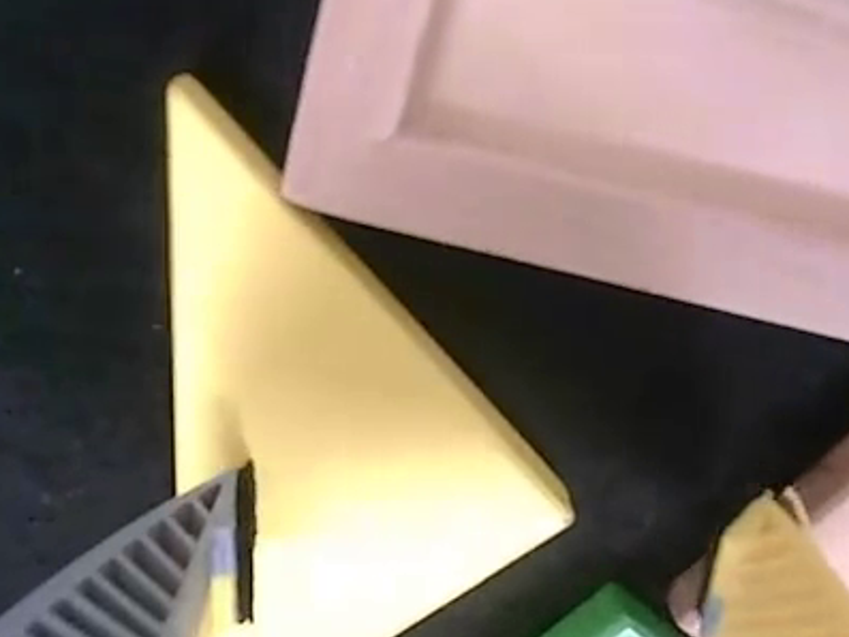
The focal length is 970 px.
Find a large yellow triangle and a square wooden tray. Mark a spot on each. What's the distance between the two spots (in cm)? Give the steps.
Large yellow triangle: pixel (334, 428), depth ≈ 12.4 cm
Square wooden tray: pixel (659, 127), depth ≈ 10.5 cm
Gap across the image ≈ 4.8 cm
Depth gap = 12.4 - 10.5 = 1.9 cm
Total distance = sqrt(gap across the image^2 + depth gap^2) = sqrt(4.8^2 + 1.9^2) = 5.2 cm
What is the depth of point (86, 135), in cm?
11.2
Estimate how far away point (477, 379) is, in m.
0.122
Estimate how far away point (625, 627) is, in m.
0.129
